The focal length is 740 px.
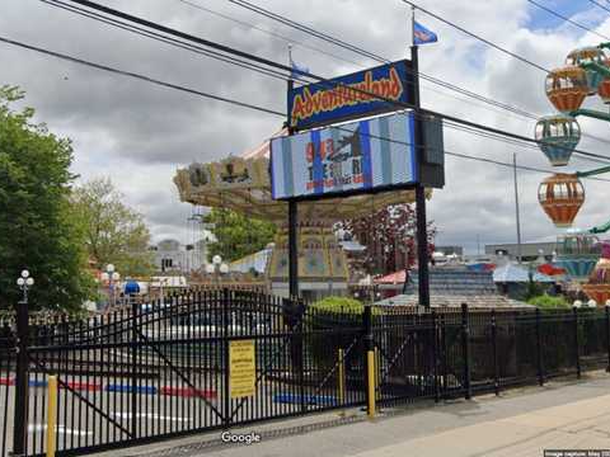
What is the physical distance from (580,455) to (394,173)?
1426cm

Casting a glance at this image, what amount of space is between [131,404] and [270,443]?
2.02 m

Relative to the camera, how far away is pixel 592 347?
19.7 metres

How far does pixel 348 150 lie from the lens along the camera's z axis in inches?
992

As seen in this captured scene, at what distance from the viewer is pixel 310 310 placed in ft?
44.0

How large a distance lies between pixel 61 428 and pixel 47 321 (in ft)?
12.6

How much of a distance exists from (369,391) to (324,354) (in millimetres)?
1812

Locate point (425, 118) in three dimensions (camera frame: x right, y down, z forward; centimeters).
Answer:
(360, -330, 2202)

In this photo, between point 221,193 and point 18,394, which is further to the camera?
point 221,193

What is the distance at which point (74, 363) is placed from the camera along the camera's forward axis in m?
9.44

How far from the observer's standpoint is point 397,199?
107 feet

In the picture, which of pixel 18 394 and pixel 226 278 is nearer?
pixel 18 394

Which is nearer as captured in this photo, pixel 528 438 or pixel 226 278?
pixel 528 438

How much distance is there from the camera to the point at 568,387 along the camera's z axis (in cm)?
1669

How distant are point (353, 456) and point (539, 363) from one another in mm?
8791

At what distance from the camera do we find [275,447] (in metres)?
10.3

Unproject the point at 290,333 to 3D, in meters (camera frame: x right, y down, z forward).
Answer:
(-0.24, 1.74, 12.29)

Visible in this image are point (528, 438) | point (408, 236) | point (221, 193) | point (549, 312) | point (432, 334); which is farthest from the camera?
point (408, 236)

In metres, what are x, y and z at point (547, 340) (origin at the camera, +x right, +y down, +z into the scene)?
(5.95, 2.77, 17.90)

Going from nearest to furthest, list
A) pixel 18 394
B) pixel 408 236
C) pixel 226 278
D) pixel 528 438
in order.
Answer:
pixel 18 394 → pixel 528 438 → pixel 226 278 → pixel 408 236

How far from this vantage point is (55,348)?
30.5 feet

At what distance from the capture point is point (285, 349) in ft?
41.3

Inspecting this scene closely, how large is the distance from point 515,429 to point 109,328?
6.33 metres
